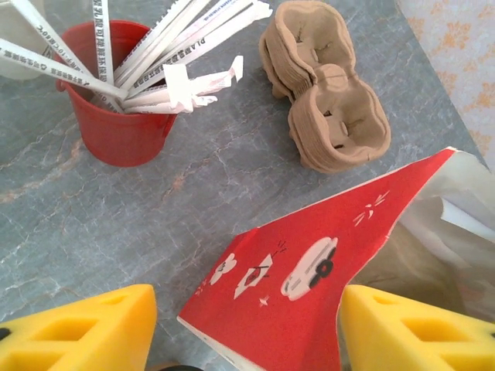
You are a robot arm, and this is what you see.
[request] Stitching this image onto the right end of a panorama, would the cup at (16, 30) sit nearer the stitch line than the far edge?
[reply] yes
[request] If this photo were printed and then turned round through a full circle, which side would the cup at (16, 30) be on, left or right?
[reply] left
